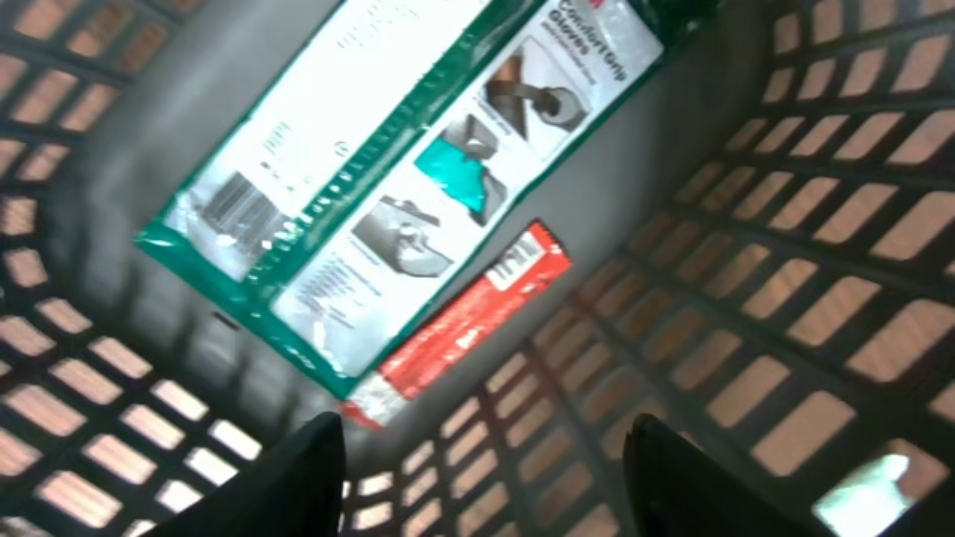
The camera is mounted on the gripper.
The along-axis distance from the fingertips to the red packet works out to 16.1 cm.
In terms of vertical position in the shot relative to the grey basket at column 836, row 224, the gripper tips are further down.
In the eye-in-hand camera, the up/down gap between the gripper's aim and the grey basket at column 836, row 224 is 1.0 cm up.
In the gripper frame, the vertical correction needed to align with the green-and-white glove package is 1.8 cm up.
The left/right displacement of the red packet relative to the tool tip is 0.5 cm to the left.
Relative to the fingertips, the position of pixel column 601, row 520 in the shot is lower.
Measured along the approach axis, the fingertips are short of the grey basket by 9.4 cm.
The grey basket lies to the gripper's right.
